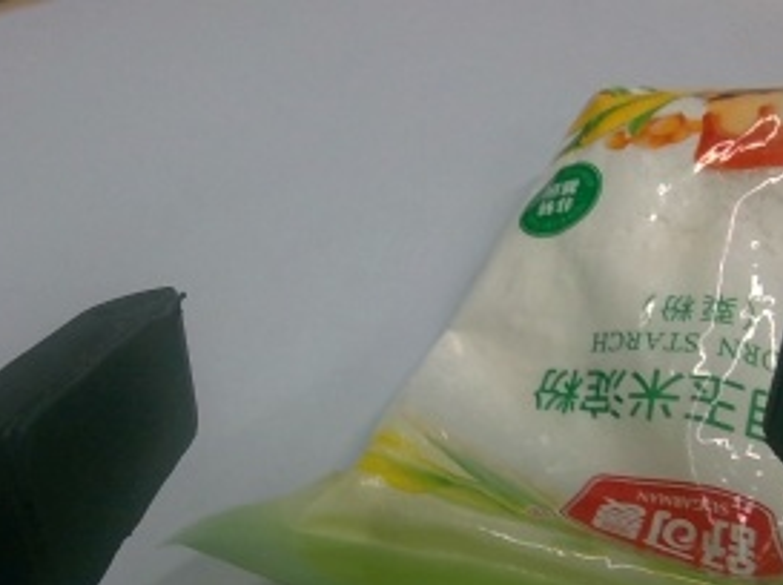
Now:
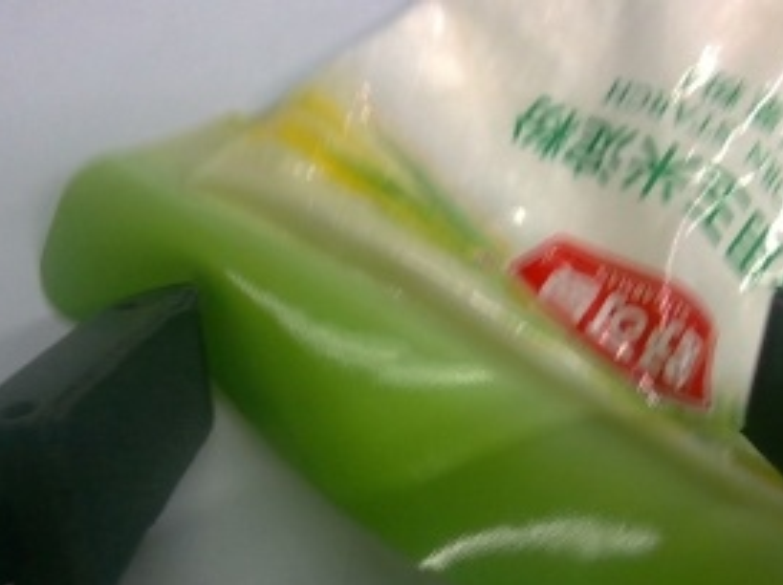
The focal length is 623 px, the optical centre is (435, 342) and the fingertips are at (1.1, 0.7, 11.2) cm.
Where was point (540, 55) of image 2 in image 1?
[535, 338]
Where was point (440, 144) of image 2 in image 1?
[479, 433]
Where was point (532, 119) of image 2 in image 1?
[546, 388]
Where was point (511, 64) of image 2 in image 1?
[517, 352]
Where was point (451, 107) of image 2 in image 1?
[482, 401]
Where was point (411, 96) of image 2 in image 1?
[449, 404]
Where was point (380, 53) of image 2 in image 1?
[419, 382]
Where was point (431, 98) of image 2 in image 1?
[465, 401]
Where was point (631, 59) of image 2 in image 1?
[599, 315]
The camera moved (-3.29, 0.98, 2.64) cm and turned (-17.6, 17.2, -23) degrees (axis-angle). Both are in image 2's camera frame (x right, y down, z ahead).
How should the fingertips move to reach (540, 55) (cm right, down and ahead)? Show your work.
Same point in image 1: (535, 338)
Lens distortion: small
Without the rotation = (535, 338) rotated by (17.6, -17.2, 23) degrees = (384, 148)
Shift in x = 384 - 540 = -156 px
Pixels from centre = 384 - 435 = -51 px
Depth = (focal length × move right - pixels from centre × move ahead) / shift = (623 × (-3.29) - (-51) × 2.64) / (-156) = (-2049.67 - (-134.64)) / (-156) = -1915.03 / (-156) = 12.3 cm
Right of the camera = (x - centre x) × depth / focal length = (540 - 435) × 12.3 / 623 = 2.1 cm
Down from the camera = (y - centre y) × depth / focal length = (55 - 342) × 12.3 / 623 = -5.7 cm
Offset = (right, down, depth) - fingertips = (2.1, -5.7, 12.3) - (1.1, 0.7, 11.2) = (1.0, -6.4, 1.1) cm
Would the fingertips close on that exact spot? no
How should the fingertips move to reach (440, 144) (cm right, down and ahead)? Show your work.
Same point in image 1: (479, 433)
Lens distortion: small
Without the rotation = (479, 433) rotated by (17.6, -17.2, 23) degrees = (291, 215)
Shift in x = 291 - 440 = -149 px
Pixels from centre = 291 - 435 = -144 px
Depth = (focal length × move right - pixels from centre × move ahead) / shift = (623 × (-3.29) - (-144) × 2.64) / (-149) = (-2049.67 - (-380.16)) / (-149) = -1669.51 / (-149) = 11.2 cm
Right of the camera = (x - centre x) × depth / focal length = (440 - 435) × 11.2 / 623 = 0.1 cm
Down from the camera = (y - centre y) × depth / focal length = (144 - 342) × 11.2 / 623 = -3.6 cm
Offset = (right, down, depth) - fingertips = (0.1, -3.6, 11.2) - (1.1, 0.7, 11.2) = (-1.0, -4.3, 0.0) cm
Would the fingertips close on that exact spot? no
